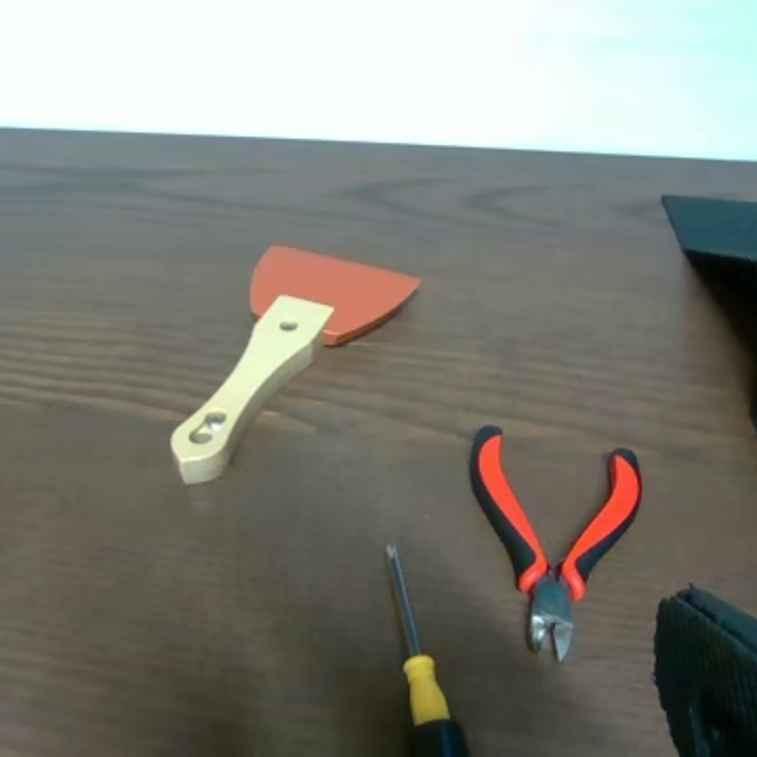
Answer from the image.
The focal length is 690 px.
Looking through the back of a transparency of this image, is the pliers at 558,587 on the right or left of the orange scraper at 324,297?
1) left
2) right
1)
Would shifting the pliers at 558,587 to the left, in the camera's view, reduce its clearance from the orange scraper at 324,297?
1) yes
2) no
1)
